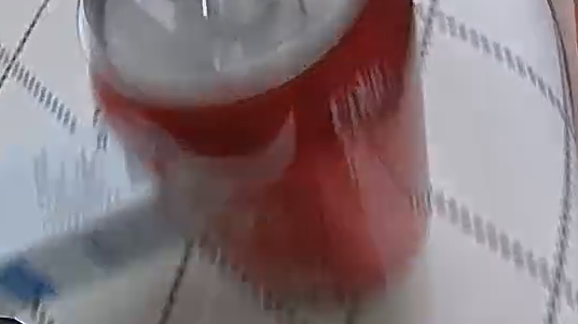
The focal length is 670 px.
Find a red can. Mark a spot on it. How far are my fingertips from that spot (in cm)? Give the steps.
Where the fingertips would meet: pixel (318, 318), depth: about 12.9 cm
Red can: pixel (248, 18), depth: about 9.8 cm
Ahead = object depth - fingertip depth = 9.8 - 12.9 = -3.1 cm
Right of the fingertips: about -1.1 cm
Down from the fingertips: about -5.4 cm
Straight-line distance = sqrt(ahead^2 + right^2 + down^2) = sqrt((-3.1)^2 + (-1.1)^2 + (-5.4)^2) = 6.3 cm
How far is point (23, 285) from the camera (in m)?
0.19
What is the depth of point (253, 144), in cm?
10.0
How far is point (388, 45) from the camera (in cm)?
10.5
